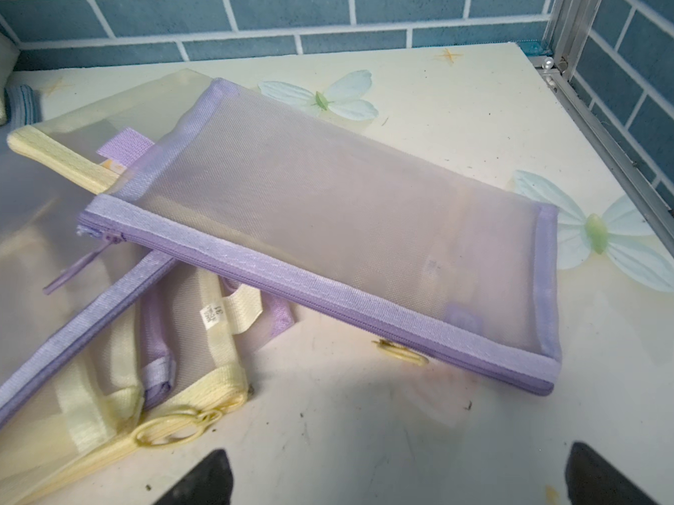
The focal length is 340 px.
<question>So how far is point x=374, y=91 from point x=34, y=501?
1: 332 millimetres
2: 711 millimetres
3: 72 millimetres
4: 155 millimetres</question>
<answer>1</answer>
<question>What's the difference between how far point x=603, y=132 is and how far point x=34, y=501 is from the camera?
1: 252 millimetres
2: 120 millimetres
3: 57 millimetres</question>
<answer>2</answer>
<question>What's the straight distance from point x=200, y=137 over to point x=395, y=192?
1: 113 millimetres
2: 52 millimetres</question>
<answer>1</answer>
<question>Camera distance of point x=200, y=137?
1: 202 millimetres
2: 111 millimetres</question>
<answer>1</answer>
